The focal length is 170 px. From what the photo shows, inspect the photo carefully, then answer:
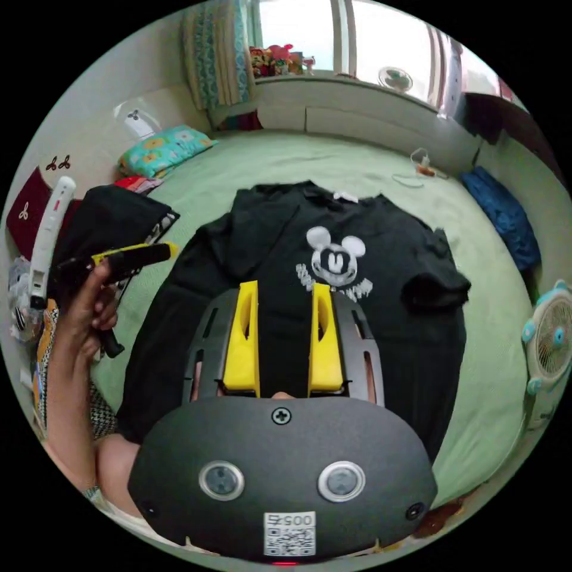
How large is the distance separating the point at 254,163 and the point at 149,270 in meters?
0.529

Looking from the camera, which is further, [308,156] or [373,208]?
[308,156]

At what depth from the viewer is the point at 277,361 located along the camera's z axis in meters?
0.204

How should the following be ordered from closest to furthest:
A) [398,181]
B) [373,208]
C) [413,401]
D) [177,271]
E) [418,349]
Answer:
[413,401] → [418,349] → [177,271] → [373,208] → [398,181]

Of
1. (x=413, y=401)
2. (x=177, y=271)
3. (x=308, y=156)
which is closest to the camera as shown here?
(x=413, y=401)

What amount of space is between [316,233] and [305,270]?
8.9cm

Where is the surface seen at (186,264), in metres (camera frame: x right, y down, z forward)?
(-0.192, -0.047, 0.277)

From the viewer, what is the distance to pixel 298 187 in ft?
1.279

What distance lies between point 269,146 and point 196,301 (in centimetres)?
87.0

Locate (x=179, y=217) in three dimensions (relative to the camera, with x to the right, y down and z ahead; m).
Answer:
(-0.293, -0.193, 0.366)

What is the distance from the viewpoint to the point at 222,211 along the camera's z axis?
1.194 ft

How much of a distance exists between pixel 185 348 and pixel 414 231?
1.645 ft

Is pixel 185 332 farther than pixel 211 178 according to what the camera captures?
No

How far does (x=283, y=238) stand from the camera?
30.5 centimetres

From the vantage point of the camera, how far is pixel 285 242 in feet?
0.983

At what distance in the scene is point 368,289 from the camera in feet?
0.815

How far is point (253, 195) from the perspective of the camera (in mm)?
373

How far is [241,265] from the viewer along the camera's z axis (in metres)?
0.277

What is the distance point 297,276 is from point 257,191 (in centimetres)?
28.0

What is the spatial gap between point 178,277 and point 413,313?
0.402 meters

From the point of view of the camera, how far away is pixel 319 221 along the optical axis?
31.9 centimetres

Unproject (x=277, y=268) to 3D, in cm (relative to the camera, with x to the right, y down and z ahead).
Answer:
(-1.7, -3.6, 27.4)

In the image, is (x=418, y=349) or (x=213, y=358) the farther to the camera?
(x=418, y=349)
